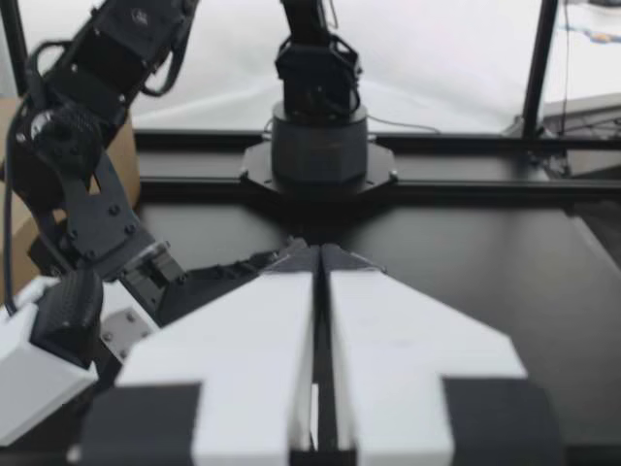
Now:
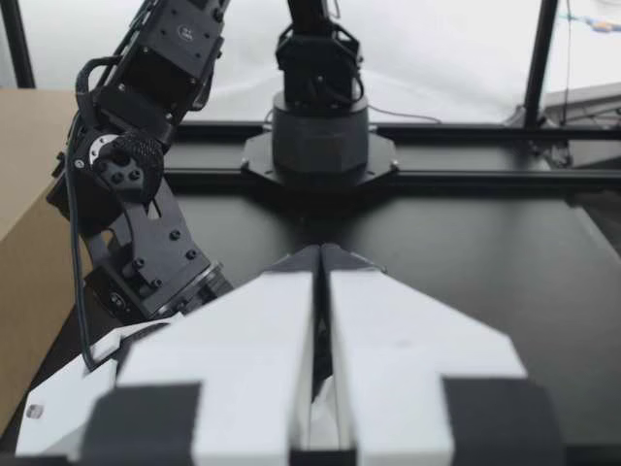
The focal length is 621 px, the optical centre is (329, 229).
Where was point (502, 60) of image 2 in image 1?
[500, 71]
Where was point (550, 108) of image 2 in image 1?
[549, 118]
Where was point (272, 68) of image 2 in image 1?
[272, 77]
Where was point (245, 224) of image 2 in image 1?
[243, 233]
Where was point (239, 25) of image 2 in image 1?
[240, 33]
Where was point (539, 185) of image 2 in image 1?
[538, 195]
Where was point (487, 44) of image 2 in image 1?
[486, 54]
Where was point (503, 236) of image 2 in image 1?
[501, 245]
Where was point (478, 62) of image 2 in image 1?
[477, 72]
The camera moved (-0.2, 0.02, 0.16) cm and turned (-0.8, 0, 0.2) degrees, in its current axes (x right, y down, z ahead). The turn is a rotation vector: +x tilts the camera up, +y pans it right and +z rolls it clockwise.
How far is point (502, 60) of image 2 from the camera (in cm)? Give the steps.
In image 1: (500, 71)
Lens distortion: small
Without the rotation = (500, 71) rotated by (0.8, 0, -0.2) degrees = (500, 61)
Parallax in x = 500 - 502 = -2 px, too small to triangulate
Depth by eye ≈ 98.2 cm
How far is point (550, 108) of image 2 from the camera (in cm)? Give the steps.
In image 1: (549, 118)
Lens distortion: small
Without the rotation = (549, 118) rotated by (0.8, 0, -0.2) degrees = (549, 108)
Parallax in x = 549 - 550 = -1 px, too small to triangulate
Depth by eye ≈ 104.3 cm
